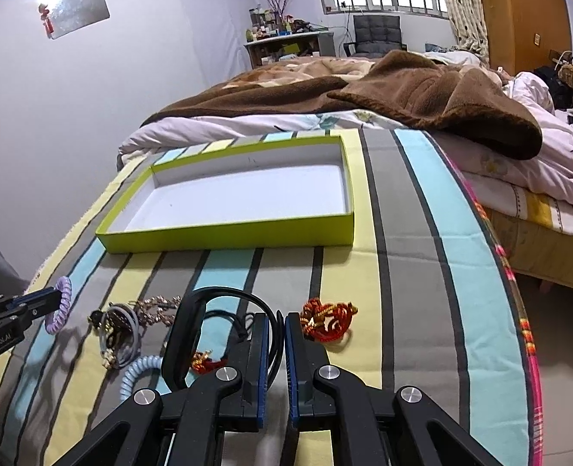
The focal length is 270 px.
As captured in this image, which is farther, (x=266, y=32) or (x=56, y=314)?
(x=266, y=32)

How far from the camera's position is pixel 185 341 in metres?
0.11

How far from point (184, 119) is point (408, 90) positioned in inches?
23.82

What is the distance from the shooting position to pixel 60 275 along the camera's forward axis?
259 mm

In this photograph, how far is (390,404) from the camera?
6.2 centimetres

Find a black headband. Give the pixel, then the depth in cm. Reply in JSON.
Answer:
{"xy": [186, 337], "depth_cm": 11.2}

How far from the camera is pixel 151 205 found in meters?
0.33

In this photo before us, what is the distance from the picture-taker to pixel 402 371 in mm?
132

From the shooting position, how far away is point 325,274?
199 millimetres

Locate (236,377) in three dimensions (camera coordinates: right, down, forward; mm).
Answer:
(-15, 44, 71)

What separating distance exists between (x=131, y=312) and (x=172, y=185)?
9.06 inches

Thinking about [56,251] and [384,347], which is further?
[56,251]

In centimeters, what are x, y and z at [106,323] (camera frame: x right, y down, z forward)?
(-15.0, 7.2, 17.4)

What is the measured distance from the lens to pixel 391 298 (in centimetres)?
17.2

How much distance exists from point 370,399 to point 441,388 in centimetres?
9.6

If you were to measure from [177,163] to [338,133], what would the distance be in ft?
0.81

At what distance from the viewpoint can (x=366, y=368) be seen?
13.9 centimetres
